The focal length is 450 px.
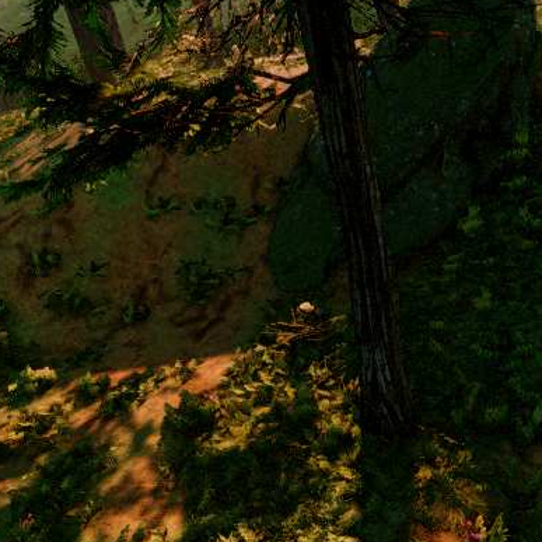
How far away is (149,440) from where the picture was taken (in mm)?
6028

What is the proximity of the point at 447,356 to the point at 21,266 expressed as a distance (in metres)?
9.23

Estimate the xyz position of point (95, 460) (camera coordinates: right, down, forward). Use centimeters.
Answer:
(-218, 242, 572)

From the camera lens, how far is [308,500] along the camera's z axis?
441cm

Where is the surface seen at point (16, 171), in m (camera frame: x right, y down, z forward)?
(-6.79, -2.58, 13.45)

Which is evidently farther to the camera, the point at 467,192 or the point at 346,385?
the point at 467,192

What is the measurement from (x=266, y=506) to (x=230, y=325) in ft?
14.5

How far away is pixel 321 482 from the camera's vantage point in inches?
179

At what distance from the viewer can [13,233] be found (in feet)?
36.0

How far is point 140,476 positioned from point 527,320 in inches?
210

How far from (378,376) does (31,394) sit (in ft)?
19.9

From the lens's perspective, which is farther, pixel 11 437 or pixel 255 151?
pixel 255 151

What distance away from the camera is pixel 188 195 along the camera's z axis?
10602 mm

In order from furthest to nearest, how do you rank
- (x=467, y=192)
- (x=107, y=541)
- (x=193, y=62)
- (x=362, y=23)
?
(x=362, y=23)
(x=193, y=62)
(x=467, y=192)
(x=107, y=541)

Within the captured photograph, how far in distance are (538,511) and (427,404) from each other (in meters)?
1.77

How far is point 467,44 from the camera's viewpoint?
7550 millimetres

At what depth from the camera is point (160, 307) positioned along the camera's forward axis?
984 cm

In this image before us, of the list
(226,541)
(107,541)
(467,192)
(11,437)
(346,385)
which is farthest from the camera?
(467,192)

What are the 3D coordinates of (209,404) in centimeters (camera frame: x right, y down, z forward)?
(-82, 186, 616)

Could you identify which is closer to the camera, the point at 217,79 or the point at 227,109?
the point at 227,109

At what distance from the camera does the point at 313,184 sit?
367 inches

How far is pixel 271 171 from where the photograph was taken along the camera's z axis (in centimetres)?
1027

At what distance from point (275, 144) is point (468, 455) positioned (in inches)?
313
